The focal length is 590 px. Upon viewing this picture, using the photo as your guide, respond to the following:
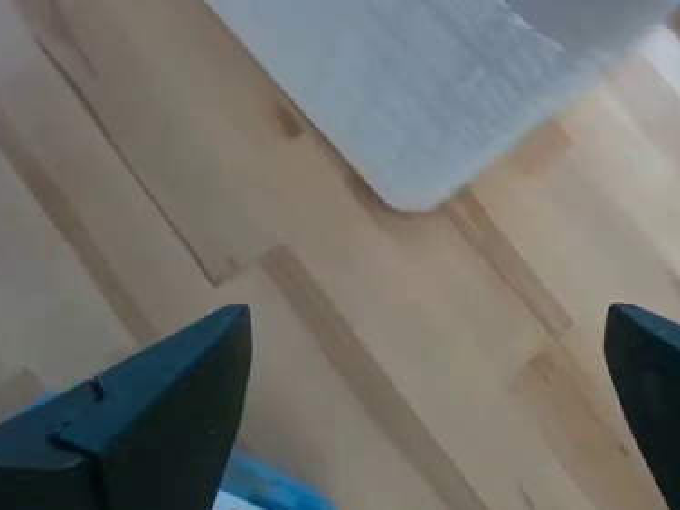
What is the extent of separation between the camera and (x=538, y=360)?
12.34 inches

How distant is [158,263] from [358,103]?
132 mm

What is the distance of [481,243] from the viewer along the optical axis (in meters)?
0.33

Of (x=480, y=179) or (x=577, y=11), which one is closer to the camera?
(x=577, y=11)

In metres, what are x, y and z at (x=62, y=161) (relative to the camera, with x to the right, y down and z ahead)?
(-0.141, -0.048, 0.311)

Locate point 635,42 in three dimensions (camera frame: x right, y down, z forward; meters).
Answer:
(0.067, -0.048, 0.126)

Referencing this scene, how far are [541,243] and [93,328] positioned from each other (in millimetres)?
240

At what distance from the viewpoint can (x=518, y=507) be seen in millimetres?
294

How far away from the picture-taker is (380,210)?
0.32 m

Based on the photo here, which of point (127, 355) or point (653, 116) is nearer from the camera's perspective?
point (127, 355)

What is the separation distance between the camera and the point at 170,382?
0.08 meters

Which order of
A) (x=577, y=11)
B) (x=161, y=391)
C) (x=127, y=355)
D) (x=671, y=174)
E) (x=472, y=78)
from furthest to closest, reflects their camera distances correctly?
1. (x=671, y=174)
2. (x=127, y=355)
3. (x=472, y=78)
4. (x=577, y=11)
5. (x=161, y=391)

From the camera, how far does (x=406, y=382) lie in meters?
0.30

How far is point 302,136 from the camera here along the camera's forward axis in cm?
32.9

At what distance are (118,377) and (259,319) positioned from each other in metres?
0.23

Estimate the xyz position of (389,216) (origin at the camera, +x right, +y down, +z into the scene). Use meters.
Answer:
(0.028, -0.022, 0.324)

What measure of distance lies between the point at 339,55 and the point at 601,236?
0.654 ft

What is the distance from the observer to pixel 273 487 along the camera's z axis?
9.78 inches

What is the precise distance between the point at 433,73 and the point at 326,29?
0.200ft

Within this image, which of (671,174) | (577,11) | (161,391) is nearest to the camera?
(161,391)

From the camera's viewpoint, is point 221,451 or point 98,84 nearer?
point 221,451

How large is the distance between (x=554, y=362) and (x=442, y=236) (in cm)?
9.2

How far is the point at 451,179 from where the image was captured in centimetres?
24.4
